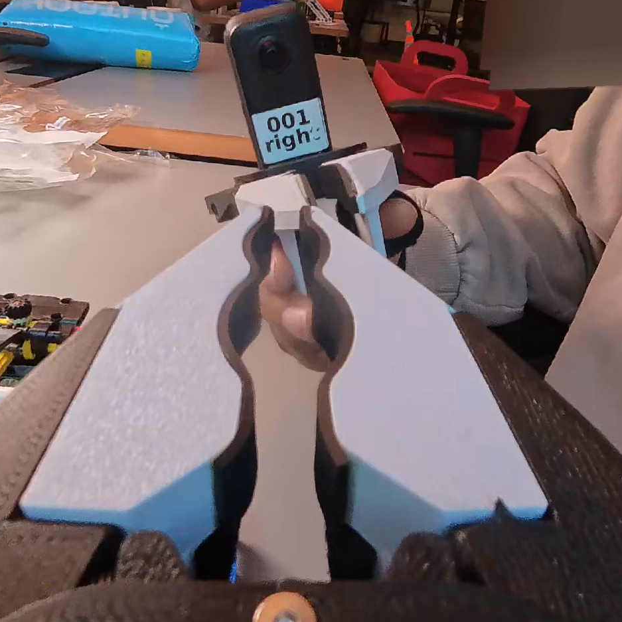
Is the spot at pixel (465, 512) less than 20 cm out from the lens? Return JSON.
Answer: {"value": true}
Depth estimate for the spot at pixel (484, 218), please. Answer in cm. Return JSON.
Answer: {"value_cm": 38.1}
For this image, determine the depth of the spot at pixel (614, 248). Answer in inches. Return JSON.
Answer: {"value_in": 11.9}
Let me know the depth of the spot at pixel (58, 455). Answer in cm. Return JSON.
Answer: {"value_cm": 7.1}
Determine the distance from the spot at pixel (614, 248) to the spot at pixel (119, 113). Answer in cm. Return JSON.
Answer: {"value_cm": 57.7}
